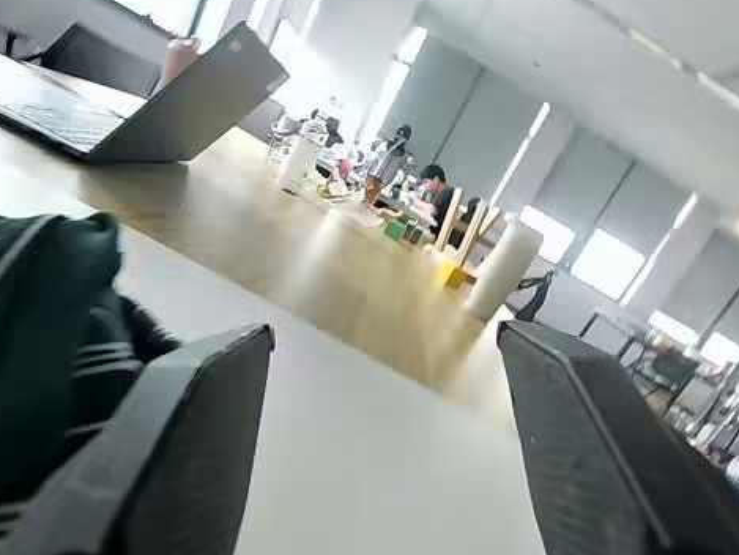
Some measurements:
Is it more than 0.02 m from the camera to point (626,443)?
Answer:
Yes.
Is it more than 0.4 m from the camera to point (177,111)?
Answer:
Yes.
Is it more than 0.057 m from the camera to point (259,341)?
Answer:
Yes.
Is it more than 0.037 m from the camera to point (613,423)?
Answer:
Yes.
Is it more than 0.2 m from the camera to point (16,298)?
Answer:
No.
